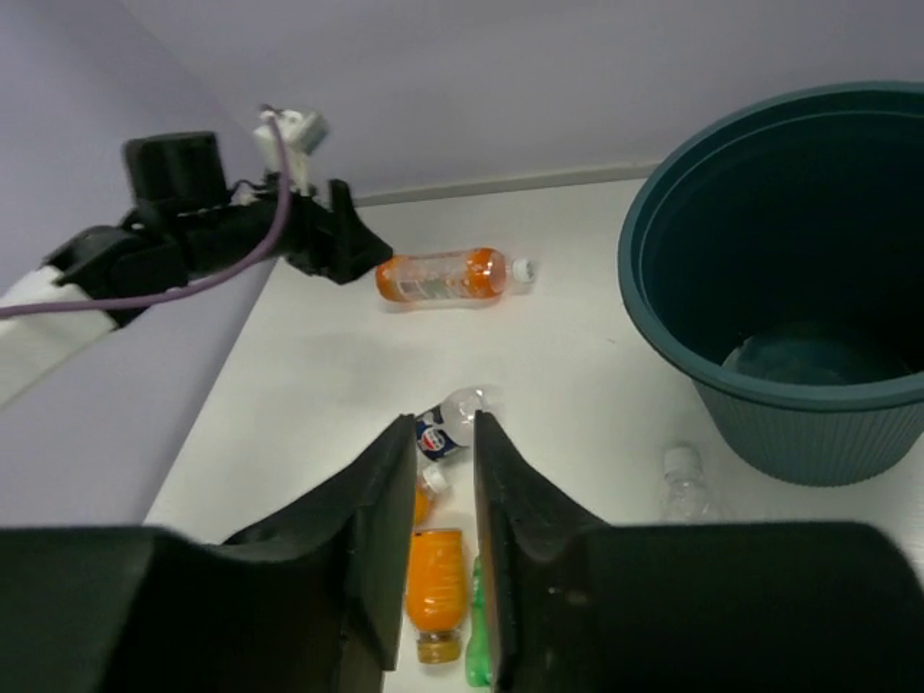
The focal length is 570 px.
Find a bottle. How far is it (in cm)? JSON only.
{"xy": [480, 273], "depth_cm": 70.2}
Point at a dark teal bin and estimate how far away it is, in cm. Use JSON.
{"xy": [771, 260], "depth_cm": 47.2}
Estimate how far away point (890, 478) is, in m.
0.454
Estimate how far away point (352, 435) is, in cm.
73.4
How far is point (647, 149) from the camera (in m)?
0.731
